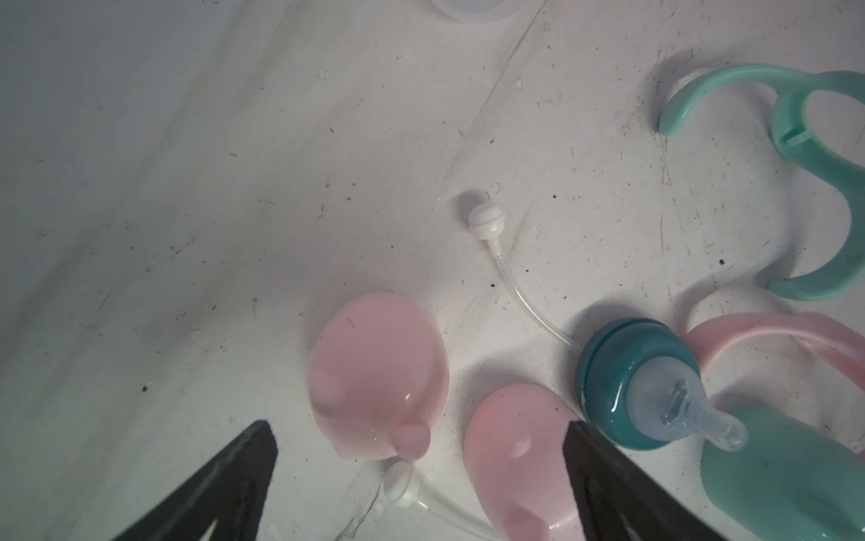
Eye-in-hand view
fingertip-to-pink eared cap at pixel column 375, row 375 lateral offset (m; count left as positive) = 0.020
the pink eared cap at pixel column 375, row 375 observed depth (m) = 0.119
